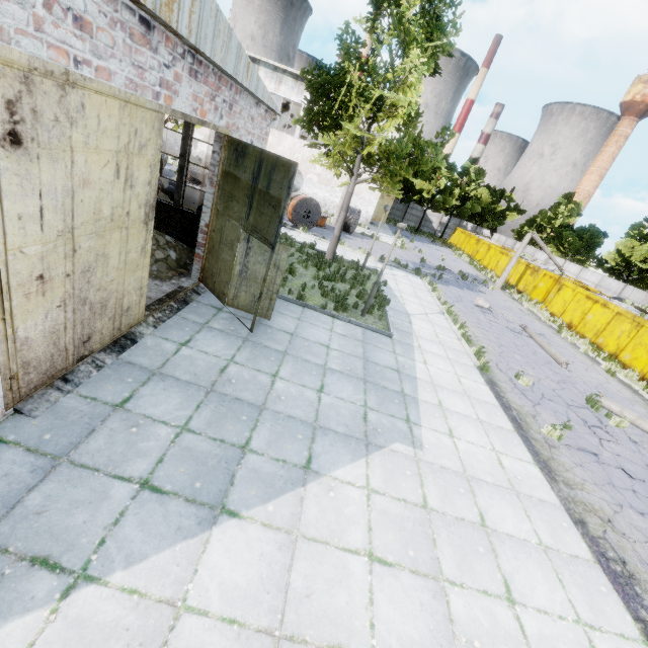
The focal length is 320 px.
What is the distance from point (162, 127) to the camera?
523 centimetres

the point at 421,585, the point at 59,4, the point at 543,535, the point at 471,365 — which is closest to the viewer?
the point at 59,4

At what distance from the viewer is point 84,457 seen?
4070 millimetres

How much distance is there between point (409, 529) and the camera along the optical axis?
185 inches

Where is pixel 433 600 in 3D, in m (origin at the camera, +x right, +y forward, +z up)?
(1.34, 3.94, -3.37)

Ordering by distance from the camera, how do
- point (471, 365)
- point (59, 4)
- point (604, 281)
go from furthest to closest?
point (604, 281) → point (471, 365) → point (59, 4)

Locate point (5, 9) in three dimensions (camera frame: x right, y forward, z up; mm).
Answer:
(-2676, 2723, 2642)

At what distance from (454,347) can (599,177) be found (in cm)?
9634

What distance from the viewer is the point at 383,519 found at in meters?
4.68

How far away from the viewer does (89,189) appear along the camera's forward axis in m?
4.22

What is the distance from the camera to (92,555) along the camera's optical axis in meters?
3.26

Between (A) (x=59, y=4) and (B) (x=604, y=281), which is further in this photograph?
(B) (x=604, y=281)

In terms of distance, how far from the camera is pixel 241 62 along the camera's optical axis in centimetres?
656

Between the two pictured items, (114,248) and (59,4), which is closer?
(59,4)

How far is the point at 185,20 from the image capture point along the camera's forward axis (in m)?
4.54

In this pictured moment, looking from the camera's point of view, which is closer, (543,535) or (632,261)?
(543,535)

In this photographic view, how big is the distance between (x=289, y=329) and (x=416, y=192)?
41310mm

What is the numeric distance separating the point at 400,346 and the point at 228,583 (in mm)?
7845

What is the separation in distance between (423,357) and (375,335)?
5.36 feet

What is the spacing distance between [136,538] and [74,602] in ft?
2.14

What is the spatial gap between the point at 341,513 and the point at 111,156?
5.85 m

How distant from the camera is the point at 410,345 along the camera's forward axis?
1052 cm

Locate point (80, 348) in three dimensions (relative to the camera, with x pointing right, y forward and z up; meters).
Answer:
(-3.85, 5.13, -0.39)
